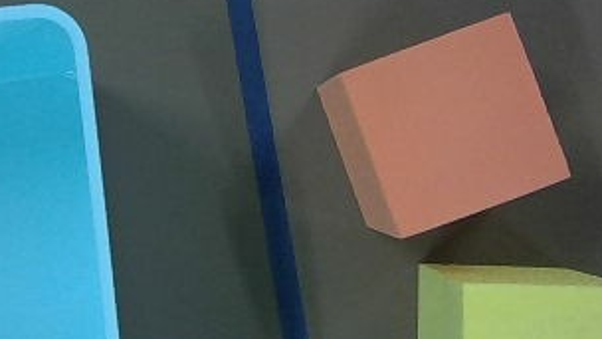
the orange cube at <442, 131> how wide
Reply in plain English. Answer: Measured across, the orange cube at <442, 131> comes to 7.5 cm.
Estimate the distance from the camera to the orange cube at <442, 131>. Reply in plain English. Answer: The distance between the camera and the orange cube at <442, 131> comes out to 31.7 cm.
